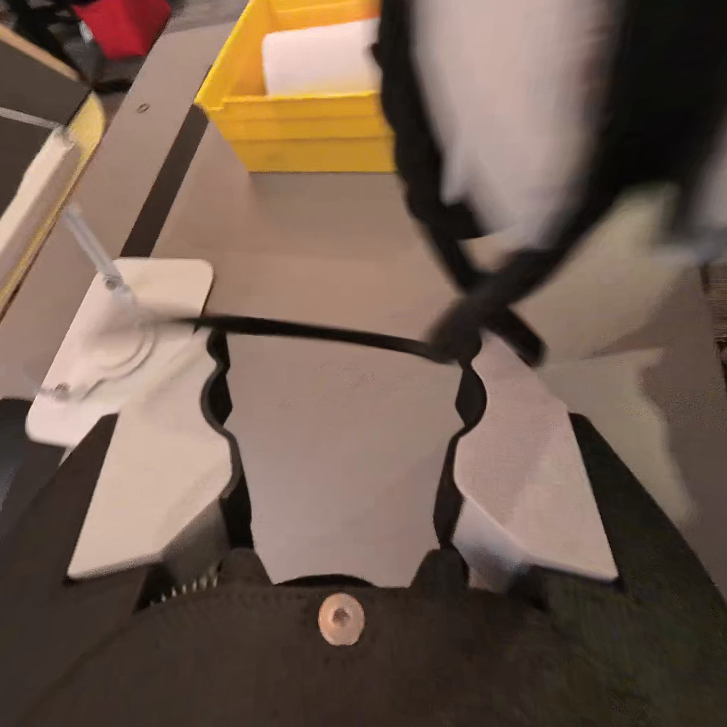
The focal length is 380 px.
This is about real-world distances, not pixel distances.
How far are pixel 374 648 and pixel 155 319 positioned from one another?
0.445 meters

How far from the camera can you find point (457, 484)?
0.072m

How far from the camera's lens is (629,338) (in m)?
0.326

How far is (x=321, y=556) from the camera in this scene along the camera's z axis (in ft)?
0.990

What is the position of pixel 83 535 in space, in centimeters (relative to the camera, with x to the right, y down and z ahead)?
(-4.6, 2.8, 6.1)

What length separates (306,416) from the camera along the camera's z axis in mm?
347

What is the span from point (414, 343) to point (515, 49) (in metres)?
0.309

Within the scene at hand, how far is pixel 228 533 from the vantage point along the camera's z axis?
0.072m

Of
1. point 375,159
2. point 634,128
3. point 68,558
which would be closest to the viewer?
point 634,128

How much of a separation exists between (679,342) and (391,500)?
0.868 feet

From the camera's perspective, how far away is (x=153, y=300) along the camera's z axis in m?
0.425

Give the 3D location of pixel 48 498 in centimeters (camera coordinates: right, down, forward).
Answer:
(-5.7, 2.5, 6.7)

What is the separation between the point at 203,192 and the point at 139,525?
1.723 ft

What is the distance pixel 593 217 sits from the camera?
4.0cm

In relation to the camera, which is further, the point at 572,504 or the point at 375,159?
the point at 375,159

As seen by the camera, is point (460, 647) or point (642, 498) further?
point (642, 498)

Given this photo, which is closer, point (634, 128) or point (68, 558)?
point (634, 128)

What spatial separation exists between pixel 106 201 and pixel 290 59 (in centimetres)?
34.2

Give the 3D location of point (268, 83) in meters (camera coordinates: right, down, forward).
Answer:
(-0.095, -0.279, 0.367)

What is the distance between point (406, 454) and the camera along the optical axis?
0.321 m

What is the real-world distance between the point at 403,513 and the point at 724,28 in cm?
31.0

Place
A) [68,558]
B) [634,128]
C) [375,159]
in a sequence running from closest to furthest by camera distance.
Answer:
[634,128]
[68,558]
[375,159]

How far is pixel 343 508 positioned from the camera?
12.31 inches
